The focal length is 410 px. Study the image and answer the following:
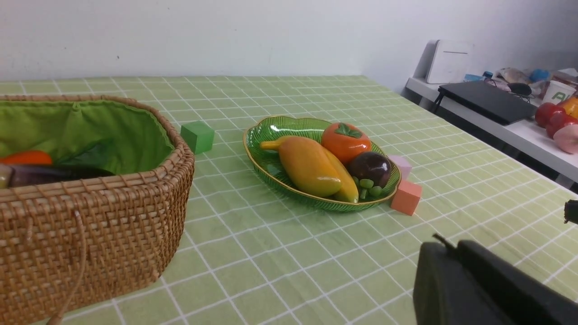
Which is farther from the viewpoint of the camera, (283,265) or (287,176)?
(287,176)

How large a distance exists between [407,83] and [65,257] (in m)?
1.160

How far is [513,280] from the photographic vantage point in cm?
9.2

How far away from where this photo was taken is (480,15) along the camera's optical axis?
1304mm

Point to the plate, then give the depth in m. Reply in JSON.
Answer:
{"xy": [271, 131], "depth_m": 0.653}

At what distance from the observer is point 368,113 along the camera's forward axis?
0.913m

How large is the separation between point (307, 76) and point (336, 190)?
54.0 centimetres

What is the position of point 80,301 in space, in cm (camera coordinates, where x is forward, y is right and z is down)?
(34.7, -17.9, 11.4)

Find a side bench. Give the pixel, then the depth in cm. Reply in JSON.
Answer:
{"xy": [518, 136], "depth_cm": 108.7}

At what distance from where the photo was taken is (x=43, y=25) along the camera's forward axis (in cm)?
61.3

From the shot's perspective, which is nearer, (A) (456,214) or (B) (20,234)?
(B) (20,234)

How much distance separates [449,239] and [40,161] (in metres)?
0.507

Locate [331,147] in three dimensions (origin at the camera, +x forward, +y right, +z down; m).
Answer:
(0.618, 0.060, -0.030)

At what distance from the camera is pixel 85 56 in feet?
2.218

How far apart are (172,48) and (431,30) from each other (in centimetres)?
79.2

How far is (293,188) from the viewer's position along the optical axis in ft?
1.840

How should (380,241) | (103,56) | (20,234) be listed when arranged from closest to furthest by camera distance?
(20,234), (380,241), (103,56)

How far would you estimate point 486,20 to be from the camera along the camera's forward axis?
4.416 ft

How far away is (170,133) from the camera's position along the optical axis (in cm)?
37.6
